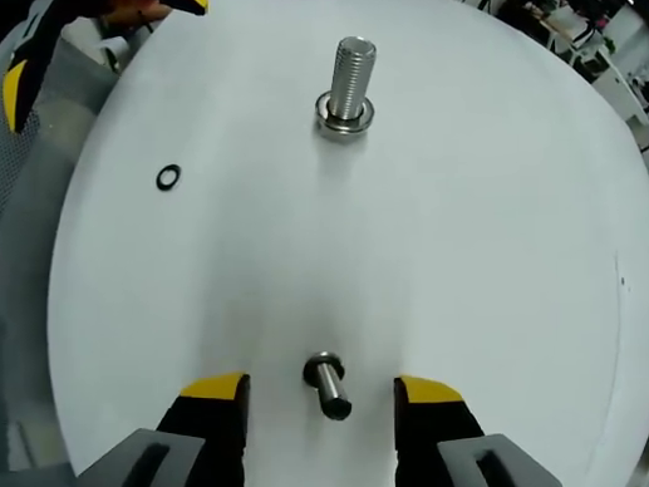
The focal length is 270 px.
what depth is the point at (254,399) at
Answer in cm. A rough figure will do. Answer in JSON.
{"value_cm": 12}

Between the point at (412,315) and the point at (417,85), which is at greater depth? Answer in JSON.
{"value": "point at (417,85)"}

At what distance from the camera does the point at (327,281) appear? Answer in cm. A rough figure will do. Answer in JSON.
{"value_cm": 14}

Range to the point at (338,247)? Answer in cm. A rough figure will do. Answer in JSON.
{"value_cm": 14}

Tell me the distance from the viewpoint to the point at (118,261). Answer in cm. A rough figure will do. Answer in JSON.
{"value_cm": 13}

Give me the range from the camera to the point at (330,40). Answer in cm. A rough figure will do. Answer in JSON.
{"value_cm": 19}

